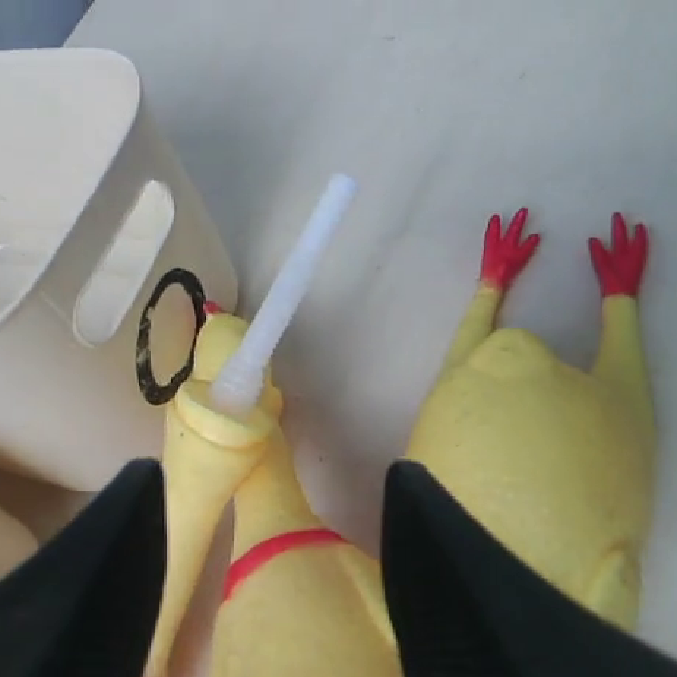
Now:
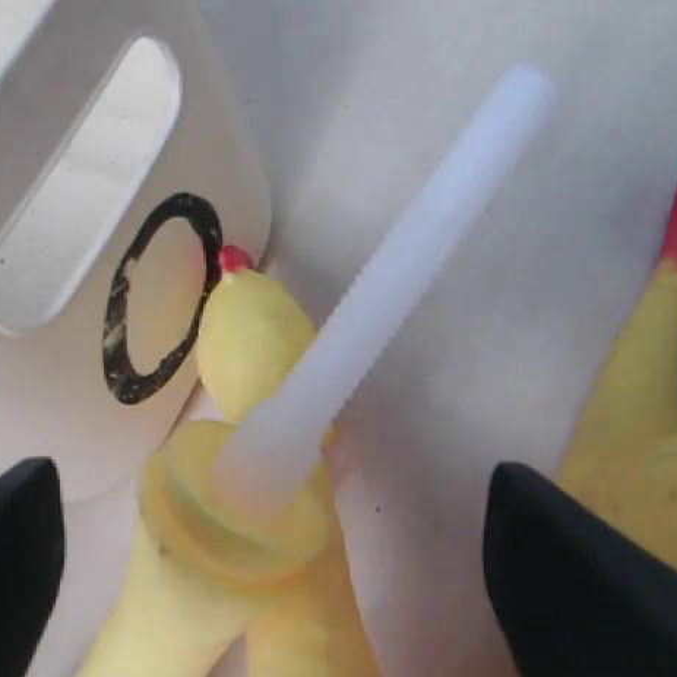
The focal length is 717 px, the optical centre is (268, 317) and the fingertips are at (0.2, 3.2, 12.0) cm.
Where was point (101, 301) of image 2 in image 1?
[135, 331]
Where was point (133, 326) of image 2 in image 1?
[153, 352]
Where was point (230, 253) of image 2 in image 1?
[210, 305]
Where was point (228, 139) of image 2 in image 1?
[204, 236]
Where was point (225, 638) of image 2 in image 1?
[223, 492]
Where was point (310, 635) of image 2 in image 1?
[270, 486]
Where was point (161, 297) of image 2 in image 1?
[169, 336]
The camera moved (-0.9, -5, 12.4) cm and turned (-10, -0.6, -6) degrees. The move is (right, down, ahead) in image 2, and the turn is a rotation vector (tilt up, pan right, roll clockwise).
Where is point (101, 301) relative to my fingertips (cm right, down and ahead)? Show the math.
Match in image 1: (135, 331)
Lens distortion: small
Corrected for the turn = (135, 331) rotated by (10, 0.6, 6) degrees = (147, 191)
Parallax in y = 191 - 301 = -110 px
Pixels from centre = 191 - 317 = -126 px
Depth = (focal length · move down - pixels from centre · move ahead) / parallax = (717 · (-5) - (-126) · 12.4) / (-110) = (-3585 - (-1562.4)) / (-110) = -2022.6 / (-110) = 18.4 cm
Right of the camera = (x - centre x) · depth / focal length = (101 - 268) · 18.4 / 717 = -4.3 cm
Down from the camera = (y - centre y) · depth / focal length = (301 - 317) · 18.4 / 717 = -0.4 cm
From the fingertips = (right, down, depth) - fingertips = (-4.3, -0.4, 18.4) - (0.2, 3.2, 12.0) = (-4.5, -3.6, 6.4) cm
Between the fingers? no
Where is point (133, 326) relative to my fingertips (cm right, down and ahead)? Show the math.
Match in image 1: (153, 352)
Lens distortion: small
Corrected for the turn = (153, 352) rotated by (10, 0.6, 6) degrees = (163, 215)
Parallax in y = 215 - 326 = -111 px
Pixels from centre = 215 - 317 = -102 px
Depth = (focal length · move down - pixels from centre · move ahead) / parallax = (717 · (-5) - (-102) · 12.4) / (-111) = (-3585 - (-1264.8)) / (-111) = -2320.2 / (-111) = 20.9 cm
Right of the camera = (x - centre x) · depth / focal length = (133 - 268) · 20.9 / 717 = -3.9 cm
Down from the camera = (y - centre y) · depth / focal length = (326 - 317) · 20.9 / 717 = 0.3 cm
From the fingertips = (right, down, depth) - fingertips = (-3.9, 0.3, 20.9) - (0.2, 3.2, 12.0) = (-4.1, -2.9, 8.9) cm
Between the fingers? no
